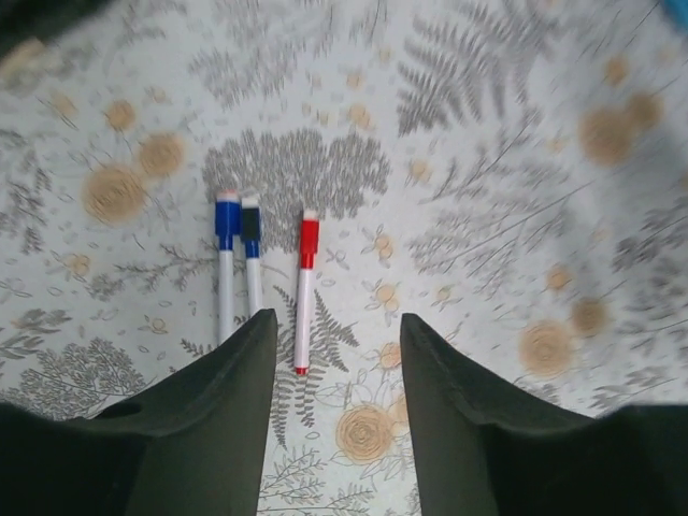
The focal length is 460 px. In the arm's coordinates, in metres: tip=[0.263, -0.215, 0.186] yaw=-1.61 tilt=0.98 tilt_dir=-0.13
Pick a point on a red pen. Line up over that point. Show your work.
Red pen: pixel (304, 312)
Going straight down, the gripper lands at: (311, 315)
Gap right in the image ≈ -0.005 m
Gap up in the image ≈ 0.002 m
Image right, in the arm's axes = (cos(yaw), sin(yaw)) = (cos(-1.61), sin(-1.61)) = (-0.039, -0.999)
Image up, in the arm's axes = (-sin(yaw), cos(yaw)) = (0.999, -0.039)
Move = gap right × image right + gap up × image up = -0.005 × (-0.039, -0.999) + 0.002 × (0.999, -0.039) = (0.002, 0.005) m
Target = tip + move = (0.263, -0.215) + (0.002, 0.005) = (0.265, -0.210) m
Distance to move = √(0.002² + 0.005²) = 0.005 m
Lined up before the move (within 0.02 m)? 0.005 < 0.02, so yes
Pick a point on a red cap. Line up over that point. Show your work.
Red cap: pixel (309, 237)
Going straight down, the gripper lands at: (311, 315)
Gap right in the image ≈ -0.003 m
Gap up in the image ≈ 0.053 m
Image right, in the arm's axes = (cos(yaw), sin(yaw)) = (cos(-1.61), sin(-1.61)) = (-0.039, -0.999)
Image up, in the arm's axes = (-sin(yaw), cos(yaw)) = (0.999, -0.039)
Move = gap right × image right + gap up × image up = -0.003 × (-0.039, -0.999) + 0.053 × (0.999, -0.039) = (0.053, 0.001) m
Target = tip + move = (0.263, -0.215) + (0.053, 0.001) = (0.316, -0.214) m
Distance to move = √(0.053² + 0.001²) = 0.053 m
Lined up before the move (within 0.02 m)? 0.053 ≥ 0.02, so no
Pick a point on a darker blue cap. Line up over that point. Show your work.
Darker blue cap: pixel (251, 228)
Going straight down, the gripper lands at: (311, 315)
Gap right in the image ≈ -0.041 m
Gap up in the image ≈ 0.057 m
Image right, in the arm's axes = (cos(yaw), sin(yaw)) = (cos(-1.61), sin(-1.61)) = (-0.039, -0.999)
Image up, in the arm's axes = (-sin(yaw), cos(yaw)) = (0.999, -0.039)
Move = gap right × image right + gap up × image up = -0.041 × (-0.039, -0.999) + 0.057 × (0.999, -0.039) = (0.059, 0.039) m
Target = tip + move = (0.263, -0.215) + (0.059, 0.039) = (0.322, -0.176) m
Distance to move = √(0.059² + 0.039²) = 0.071 m
Lined up before the move (within 0.02 m)? 0.071 ≥ 0.02, so no
